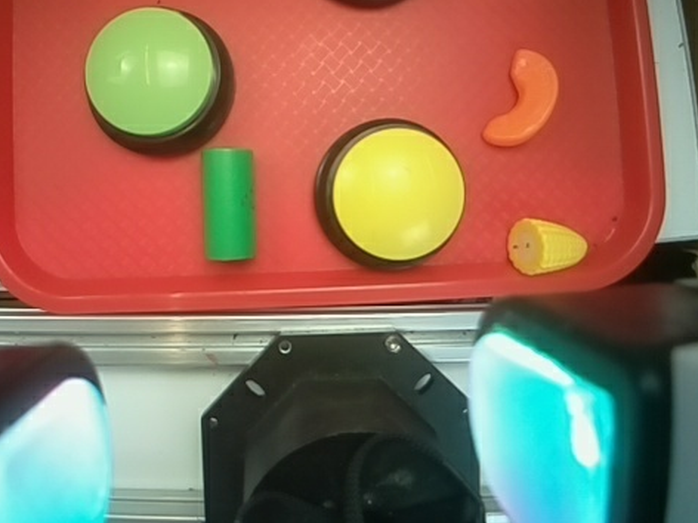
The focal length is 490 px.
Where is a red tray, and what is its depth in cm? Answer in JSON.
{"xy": [34, 19], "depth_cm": 29.6}
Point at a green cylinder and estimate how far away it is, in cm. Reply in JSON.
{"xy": [231, 203], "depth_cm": 27.3}
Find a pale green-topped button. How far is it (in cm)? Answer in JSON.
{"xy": [151, 76], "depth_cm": 26.5}
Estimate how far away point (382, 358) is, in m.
0.272
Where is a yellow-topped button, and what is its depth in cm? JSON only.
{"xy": [395, 192], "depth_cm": 26.0}
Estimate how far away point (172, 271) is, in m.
0.291
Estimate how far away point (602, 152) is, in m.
0.296
